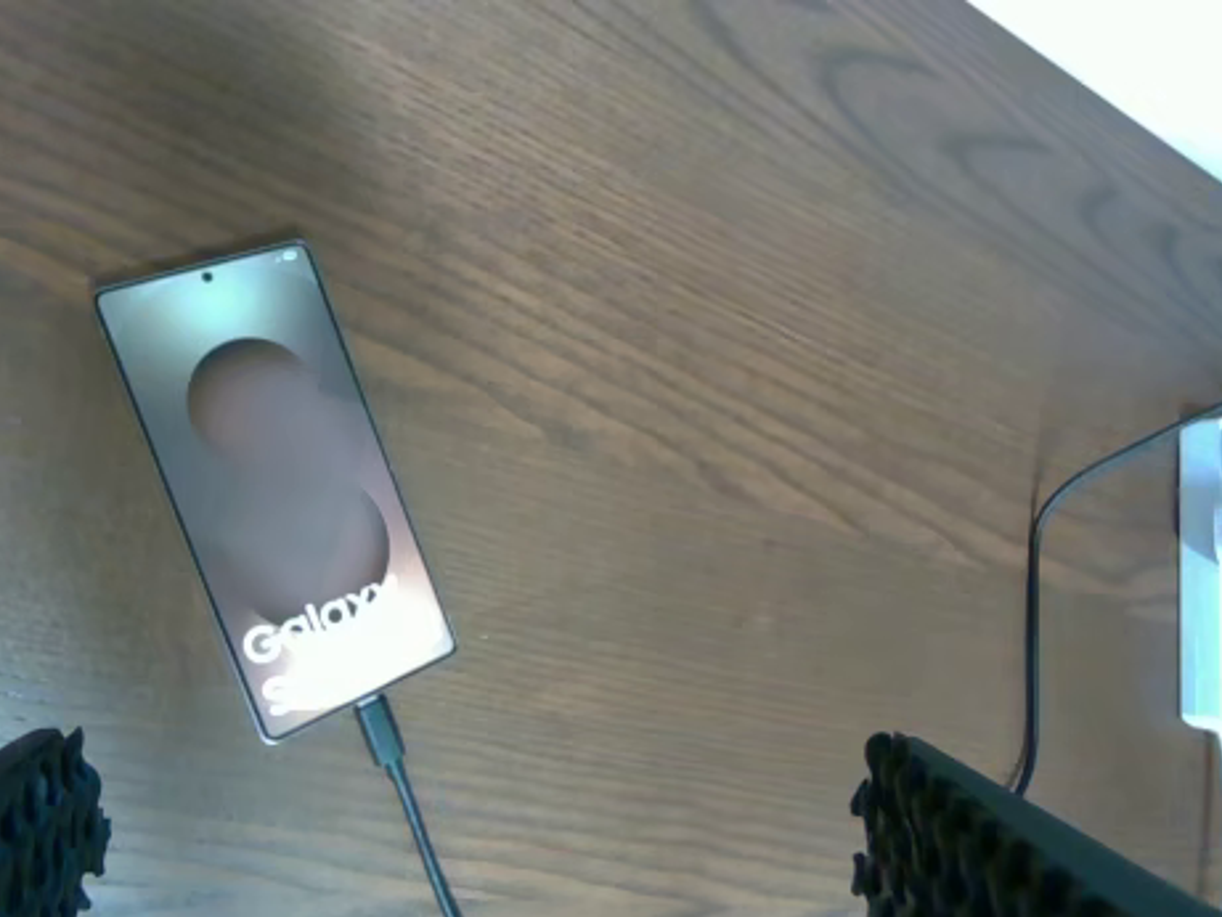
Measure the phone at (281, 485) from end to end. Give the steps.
Physical span ≈ 16.2 cm
Edge pixels: (197, 265), (363, 698)
Span in pixels = √((363 − 197)² + (698 − 265)²) = 464 px
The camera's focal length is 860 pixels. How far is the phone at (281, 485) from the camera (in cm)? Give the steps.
Depth = focal length × physical span ÷ span in pixels = 860 × 16.2 ÷ 464 = 30.0 cm
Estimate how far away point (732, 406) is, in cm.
41.0
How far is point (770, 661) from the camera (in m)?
0.40
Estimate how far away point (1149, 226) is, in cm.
60.8
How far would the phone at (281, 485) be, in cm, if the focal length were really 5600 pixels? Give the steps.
Depth = focal length × physical span ÷ span in pixels = 5600 × 16.2 ÷ 464 = 195.5 cm
